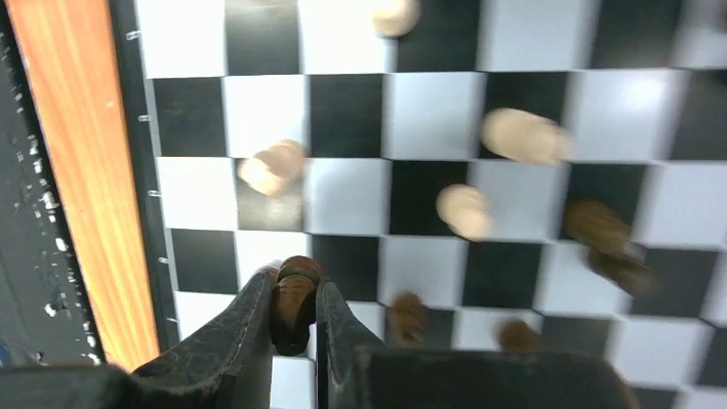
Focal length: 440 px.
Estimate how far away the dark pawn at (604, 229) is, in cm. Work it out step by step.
Actual size ≈ 2.3 cm
Edge pixels: (567, 211), (628, 241)
Size in pixels = √((628 − 567)² + (241 − 211)²) = 68 px
Depth = focal length × actual size / size in pixels = 440 × 2.3 / 68 = 14.9 cm
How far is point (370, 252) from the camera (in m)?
0.185
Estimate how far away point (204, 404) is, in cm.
5.1
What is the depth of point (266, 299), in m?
0.121
